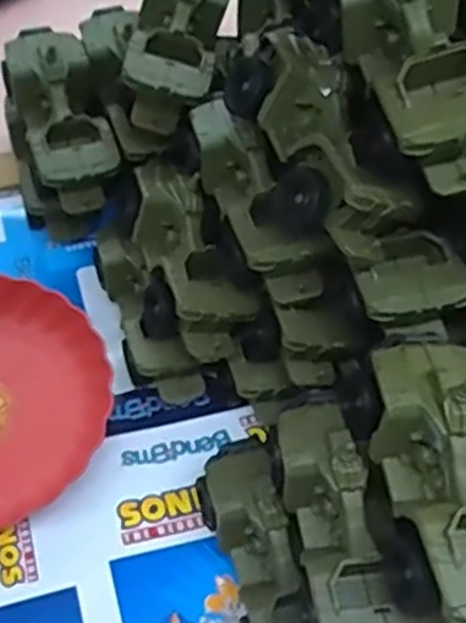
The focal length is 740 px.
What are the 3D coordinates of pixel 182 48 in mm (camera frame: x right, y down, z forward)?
(-45, -235, 656)

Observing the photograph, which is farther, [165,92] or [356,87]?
[165,92]

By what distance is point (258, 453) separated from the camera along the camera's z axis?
585 millimetres

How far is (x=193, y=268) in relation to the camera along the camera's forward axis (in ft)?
1.973

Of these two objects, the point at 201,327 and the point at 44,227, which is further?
the point at 44,227

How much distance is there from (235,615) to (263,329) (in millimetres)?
227

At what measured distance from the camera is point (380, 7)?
499 millimetres

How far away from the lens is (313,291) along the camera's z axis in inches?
22.88

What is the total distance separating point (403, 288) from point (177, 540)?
0.900 ft

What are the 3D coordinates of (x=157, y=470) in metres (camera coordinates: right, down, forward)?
(-0.067, 0.140, 0.645)

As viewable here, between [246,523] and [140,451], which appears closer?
[246,523]

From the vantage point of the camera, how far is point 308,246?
1.795ft

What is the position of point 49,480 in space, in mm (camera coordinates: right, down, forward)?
(-152, 140, 598)

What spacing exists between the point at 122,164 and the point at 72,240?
11.3cm

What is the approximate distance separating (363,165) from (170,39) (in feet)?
0.806

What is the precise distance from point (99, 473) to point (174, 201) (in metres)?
0.245

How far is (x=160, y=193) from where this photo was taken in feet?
2.099

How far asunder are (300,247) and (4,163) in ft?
1.360

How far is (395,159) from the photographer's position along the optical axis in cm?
51.7

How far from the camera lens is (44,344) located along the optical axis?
0.681 metres

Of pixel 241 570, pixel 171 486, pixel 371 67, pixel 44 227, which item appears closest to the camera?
pixel 371 67

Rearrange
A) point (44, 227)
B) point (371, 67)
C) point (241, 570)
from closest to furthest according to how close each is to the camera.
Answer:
point (371, 67) → point (241, 570) → point (44, 227)

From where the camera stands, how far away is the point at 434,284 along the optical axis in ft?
1.763
